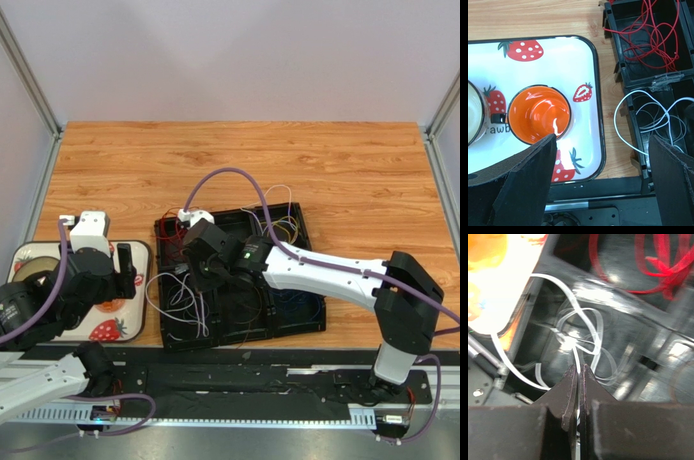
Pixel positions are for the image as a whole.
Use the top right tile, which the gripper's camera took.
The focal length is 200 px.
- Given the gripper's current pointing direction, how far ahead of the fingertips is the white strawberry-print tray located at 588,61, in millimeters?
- About 240 mm
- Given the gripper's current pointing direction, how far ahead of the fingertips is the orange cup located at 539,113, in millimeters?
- About 152 mm
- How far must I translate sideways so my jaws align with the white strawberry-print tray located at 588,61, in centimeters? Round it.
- 3 cm left
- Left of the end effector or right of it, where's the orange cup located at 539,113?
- Left
